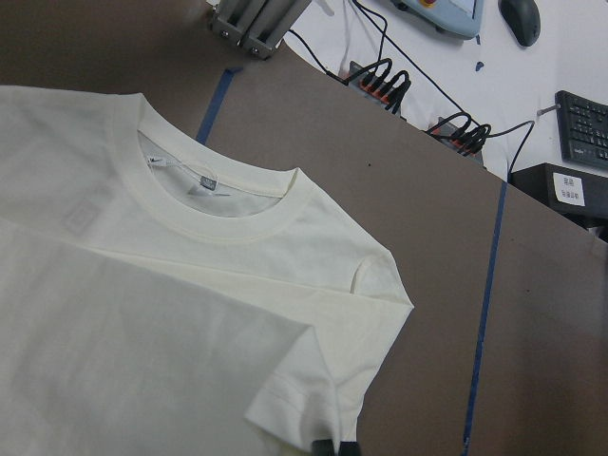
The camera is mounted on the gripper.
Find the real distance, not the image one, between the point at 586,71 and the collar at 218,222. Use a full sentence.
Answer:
The distance separating the point at 586,71 and the collar at 218,222 is roughly 955 mm.
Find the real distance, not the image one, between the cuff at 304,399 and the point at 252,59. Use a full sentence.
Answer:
The distance separating the cuff at 304,399 and the point at 252,59 is roughly 360 mm.
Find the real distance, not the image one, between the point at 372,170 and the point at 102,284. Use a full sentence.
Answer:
The distance separating the point at 372,170 and the point at 102,284 is roughly 314 mm.
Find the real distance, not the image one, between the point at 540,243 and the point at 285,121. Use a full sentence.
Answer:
The distance separating the point at 540,243 and the point at 285,121 is roughly 415 mm.
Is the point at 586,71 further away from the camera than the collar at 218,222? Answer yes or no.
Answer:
yes
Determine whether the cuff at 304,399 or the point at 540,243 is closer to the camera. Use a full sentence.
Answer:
Measured from the camera, the closer of the cuff at 304,399 and the point at 540,243 is the cuff at 304,399.
